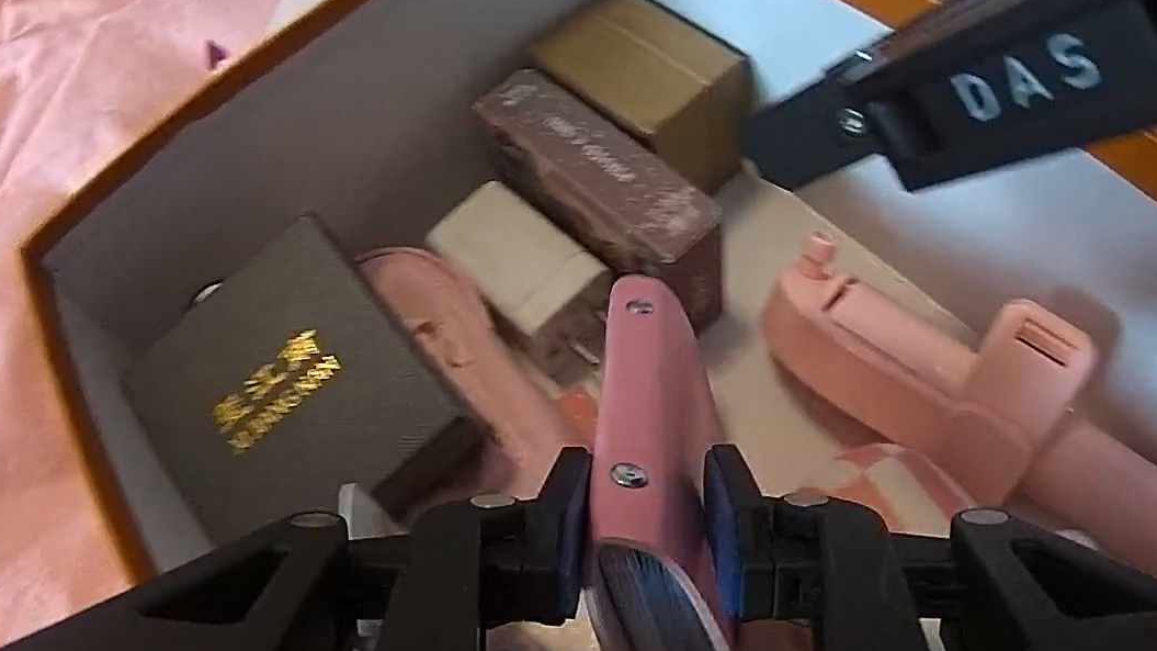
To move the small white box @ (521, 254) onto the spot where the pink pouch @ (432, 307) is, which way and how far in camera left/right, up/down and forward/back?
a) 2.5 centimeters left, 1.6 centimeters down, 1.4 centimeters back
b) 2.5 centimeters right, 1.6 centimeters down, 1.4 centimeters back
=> a
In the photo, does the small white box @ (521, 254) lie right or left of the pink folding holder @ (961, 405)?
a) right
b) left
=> b
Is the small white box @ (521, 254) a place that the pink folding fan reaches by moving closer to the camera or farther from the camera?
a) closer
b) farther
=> b
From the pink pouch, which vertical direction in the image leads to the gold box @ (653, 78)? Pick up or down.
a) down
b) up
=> b
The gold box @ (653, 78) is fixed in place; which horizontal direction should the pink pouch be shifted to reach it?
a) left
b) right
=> b
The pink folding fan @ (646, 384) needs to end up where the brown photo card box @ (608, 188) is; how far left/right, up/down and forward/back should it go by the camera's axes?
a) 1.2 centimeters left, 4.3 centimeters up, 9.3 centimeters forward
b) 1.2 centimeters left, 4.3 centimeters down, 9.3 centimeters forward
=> a
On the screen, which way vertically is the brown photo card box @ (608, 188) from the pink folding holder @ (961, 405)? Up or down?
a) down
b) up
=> b
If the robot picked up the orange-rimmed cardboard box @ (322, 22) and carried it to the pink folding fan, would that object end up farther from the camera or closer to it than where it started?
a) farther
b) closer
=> b
